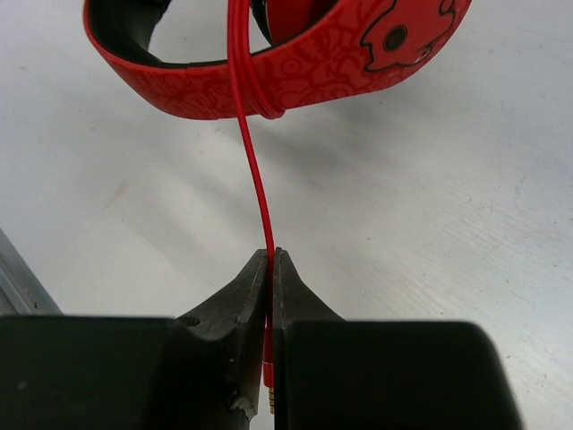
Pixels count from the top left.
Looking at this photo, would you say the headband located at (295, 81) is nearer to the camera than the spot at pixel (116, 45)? yes
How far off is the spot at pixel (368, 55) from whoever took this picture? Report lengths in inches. Approximately 5 inches.
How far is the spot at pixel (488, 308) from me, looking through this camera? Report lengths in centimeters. Somewhere near 21 centimeters.
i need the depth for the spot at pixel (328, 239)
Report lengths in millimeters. The spot at pixel (328, 239) sits about 250 millimeters away.
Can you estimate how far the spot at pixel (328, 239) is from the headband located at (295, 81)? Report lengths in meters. About 0.14 meters.
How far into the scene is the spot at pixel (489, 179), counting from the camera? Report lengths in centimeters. Maybe 23 centimeters.
